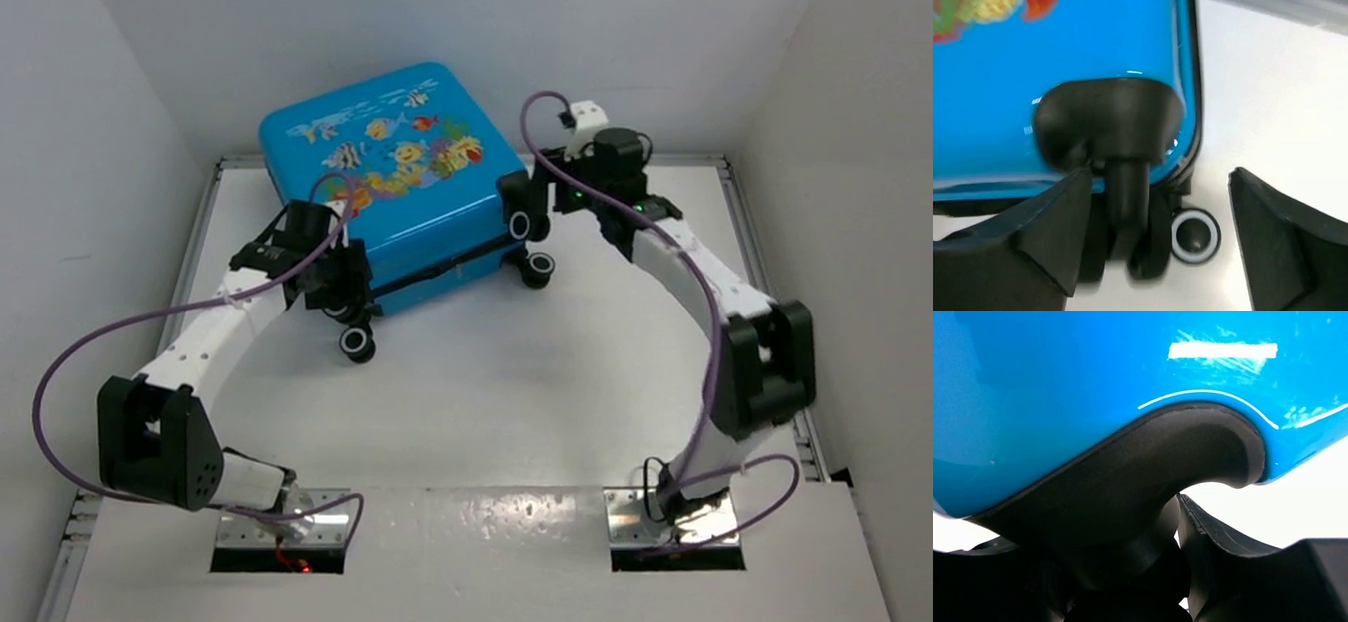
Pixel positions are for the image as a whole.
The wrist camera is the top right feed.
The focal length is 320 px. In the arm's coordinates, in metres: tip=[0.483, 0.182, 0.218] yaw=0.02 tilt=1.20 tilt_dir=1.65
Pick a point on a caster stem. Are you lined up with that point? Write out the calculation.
Caster stem: at (1123, 188)
Where the gripper would land if it went straight down: (1192, 211)
Offset right in the picture ≈ -0.020 m
Offset up in the picture ≈ -0.005 m (measured in the arm's xy plane; from this camera angle, the point appears above the landing spot)
Picture right, in the arm's axes = (cos(yaw), sin(yaw)) = (cos(0.02), sin(0.02)) = (1.000, 0.020)
Picture up, in the arm's axes = (-sin(yaw), cos(yaw)) = (-0.020, 1.000)
Move = offset right × picture right + offset up × picture up = -0.020 × (1.000, 0.020) + (-0.005) × (-0.020, 1.000) = (-0.020, -0.005) m
Target = tip + move = (0.483, 0.182) + (-0.020, -0.005) = (0.463, 0.177) m
Distance to move = √((-0.020)² + (-0.005)²) = 0.021 m
Lined up (within 0.02 m)? 0.021 ≥ 0.02, so no
